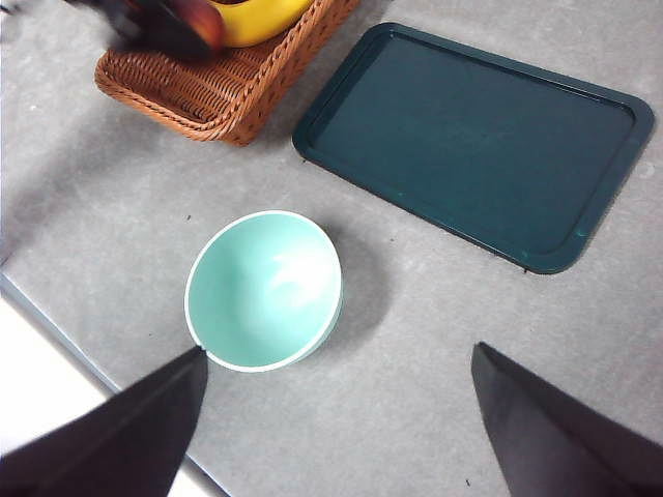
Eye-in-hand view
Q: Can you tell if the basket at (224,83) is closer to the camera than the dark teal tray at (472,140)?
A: No
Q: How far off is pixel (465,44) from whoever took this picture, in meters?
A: Roughly 0.433 m
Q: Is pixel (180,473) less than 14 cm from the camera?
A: No
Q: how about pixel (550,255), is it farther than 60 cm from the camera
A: No
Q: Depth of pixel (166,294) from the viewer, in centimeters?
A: Roughly 42.0 cm
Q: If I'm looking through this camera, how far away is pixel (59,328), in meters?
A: Roughly 0.435 m
